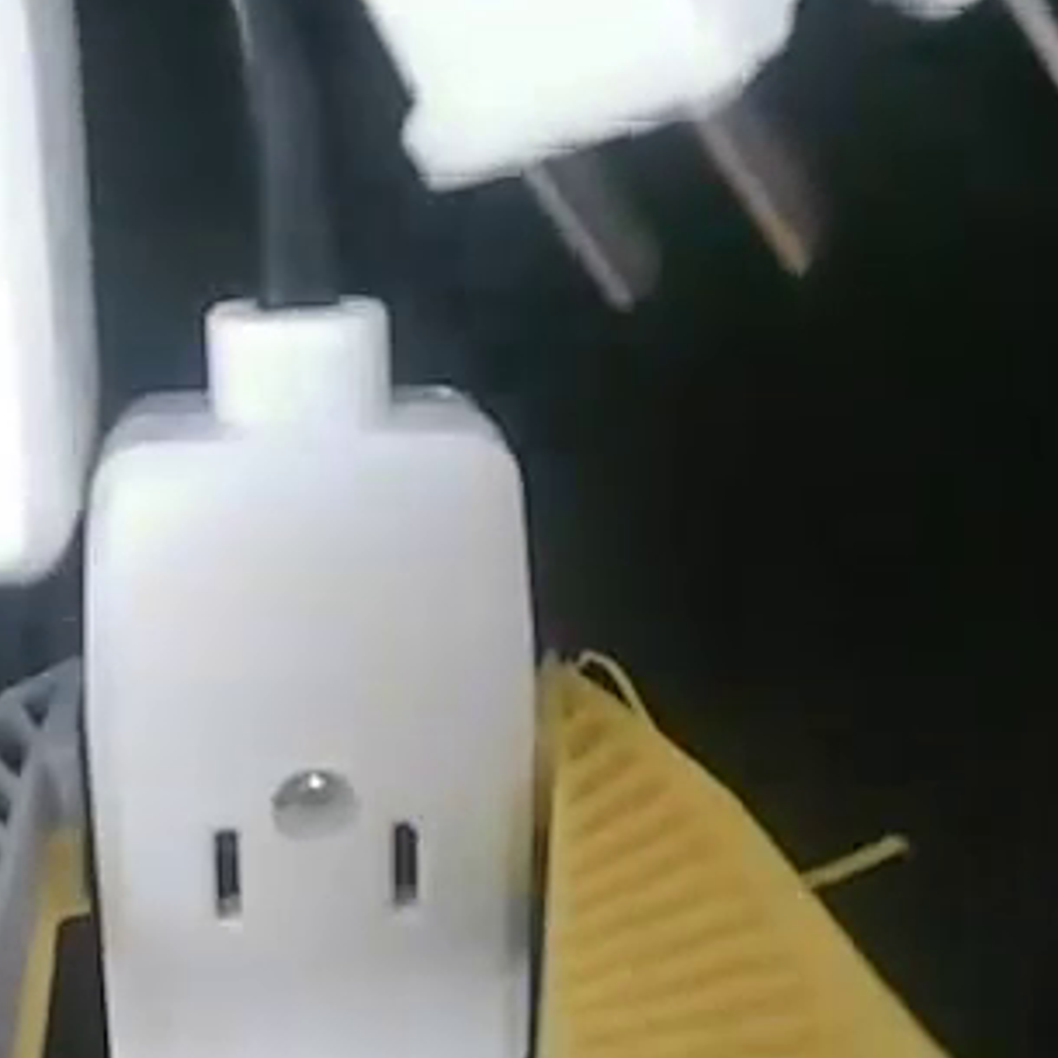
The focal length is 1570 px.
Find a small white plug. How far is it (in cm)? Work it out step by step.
Location: (310, 698)
Edges: (88, 707), (535, 707)
Size in the image = 535 - 88 = 447 px
Physical size ≈ 3.0 cm
Depth = focal length * physical size / size in the image = 1570 * 3.0 / 447 = 10.5 cm
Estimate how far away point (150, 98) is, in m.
0.097
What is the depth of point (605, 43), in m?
0.081
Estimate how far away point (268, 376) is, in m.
0.099
